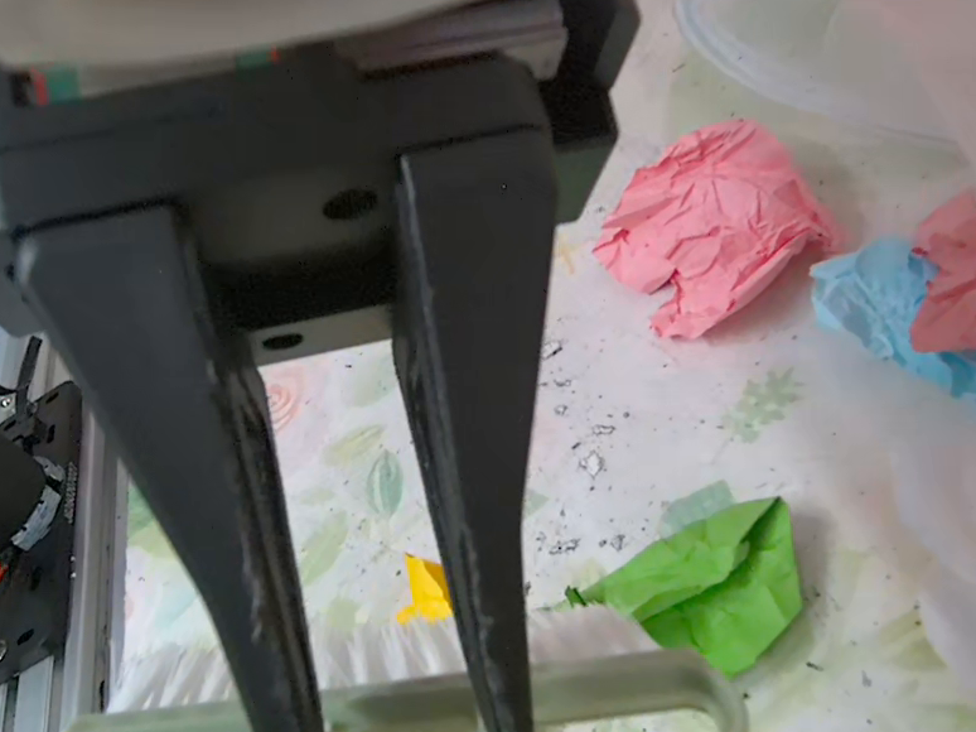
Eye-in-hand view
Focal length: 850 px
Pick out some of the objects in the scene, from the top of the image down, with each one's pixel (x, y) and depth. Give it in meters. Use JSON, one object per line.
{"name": "pink crumpled paper", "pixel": [719, 216], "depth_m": 0.354}
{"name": "green crumpled paper", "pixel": [724, 587], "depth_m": 0.281}

